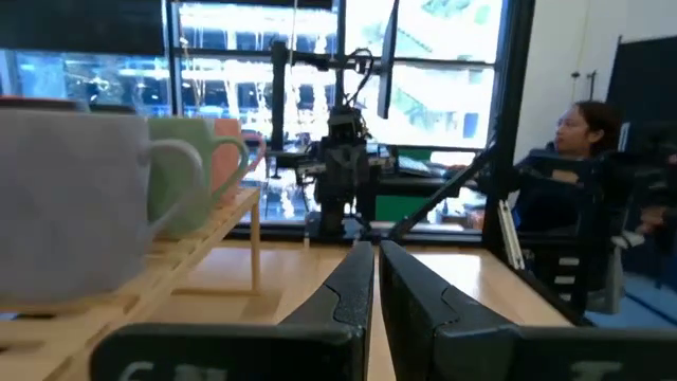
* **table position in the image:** (476,277)
